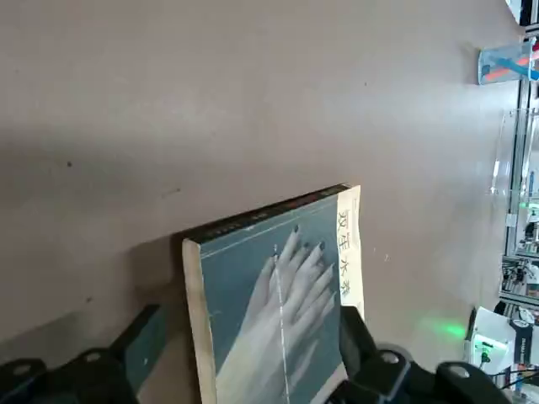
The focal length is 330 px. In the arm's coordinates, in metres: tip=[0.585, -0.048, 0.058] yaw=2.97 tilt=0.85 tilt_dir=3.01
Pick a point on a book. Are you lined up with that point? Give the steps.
Book: at (270, 271)
Where the gripper would land if it went straight down: (215, 297)
Error right in the picture ≈ 0.049 m
Error up in the picture ≈ 0.001 m
Picture right, in the arm's axes = (cos(yaw), sin(yaw)) = (cos(2.97), sin(2.97)) = (-0.985, 0.171)
Picture up, in the arm's axes = (-sin(yaw), cos(yaw)) = (-0.171, -0.985)
Move = error right × picture right + error up × picture up = 0.049 × (-0.985, 0.171) + 0.001 × (-0.171, -0.985) = (-0.048, 0.007) m
New position = tip + move = (0.585, -0.048) + (-0.048, 0.007) = (0.537, -0.041) m
Length of the move = √((-0.048)² + 0.007²) = 0.049 m
Lined up (within 0.02 m)? 0.049 ≥ 0.02, so no
